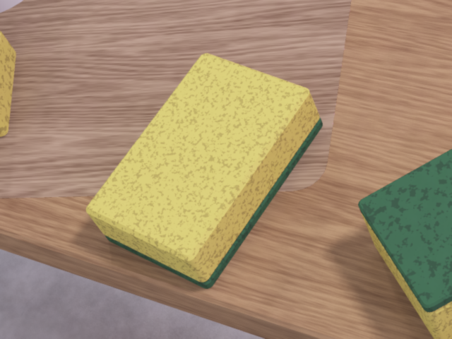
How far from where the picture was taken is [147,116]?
648 millimetres

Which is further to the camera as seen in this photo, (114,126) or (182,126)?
(114,126)

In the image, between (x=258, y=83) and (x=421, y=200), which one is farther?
(x=258, y=83)

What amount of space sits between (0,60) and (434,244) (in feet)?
1.006

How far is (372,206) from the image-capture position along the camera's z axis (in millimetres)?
521

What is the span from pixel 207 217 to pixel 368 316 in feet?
0.298

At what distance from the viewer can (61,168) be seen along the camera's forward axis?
64.7 centimetres

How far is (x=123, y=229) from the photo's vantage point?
57.0 cm

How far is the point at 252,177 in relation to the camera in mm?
565

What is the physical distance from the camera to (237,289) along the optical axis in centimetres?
56.5

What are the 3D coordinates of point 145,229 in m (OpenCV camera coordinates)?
(-0.040, 0.029, 0.564)

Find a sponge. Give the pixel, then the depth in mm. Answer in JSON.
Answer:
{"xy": [206, 168], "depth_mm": 573}

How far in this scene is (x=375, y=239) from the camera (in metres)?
0.532

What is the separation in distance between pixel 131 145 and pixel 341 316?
0.169 meters

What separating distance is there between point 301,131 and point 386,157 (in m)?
0.045

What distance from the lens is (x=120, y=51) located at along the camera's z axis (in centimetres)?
68.4

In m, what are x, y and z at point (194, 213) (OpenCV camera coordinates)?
(-0.015, 0.022, 0.560)

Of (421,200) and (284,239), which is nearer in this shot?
(421,200)
